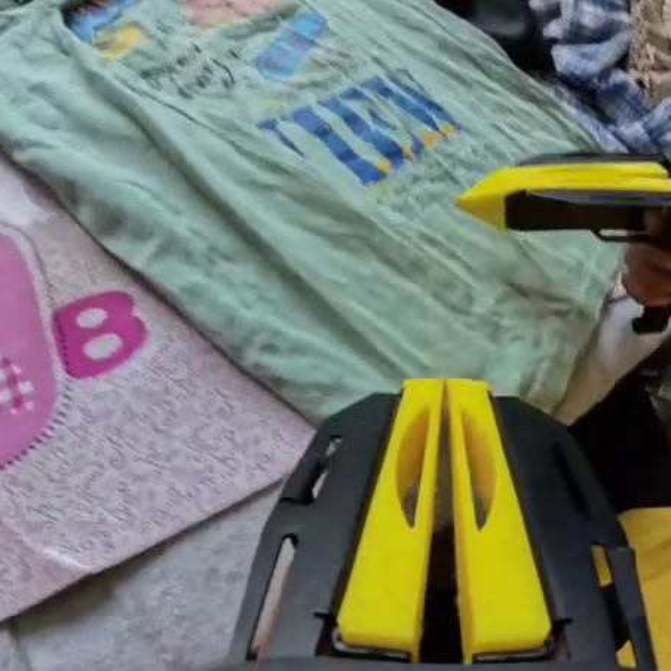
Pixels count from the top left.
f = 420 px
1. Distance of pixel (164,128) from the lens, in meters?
Roughly 0.267 meters.
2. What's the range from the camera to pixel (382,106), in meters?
0.336 meters, roughly.
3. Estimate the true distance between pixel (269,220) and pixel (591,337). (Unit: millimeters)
It's about 279 millimeters.
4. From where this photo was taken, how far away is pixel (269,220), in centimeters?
Somewhere near 26.3 centimeters.
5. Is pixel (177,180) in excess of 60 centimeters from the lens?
No.
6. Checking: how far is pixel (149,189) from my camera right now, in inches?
Looks like 9.9 inches.
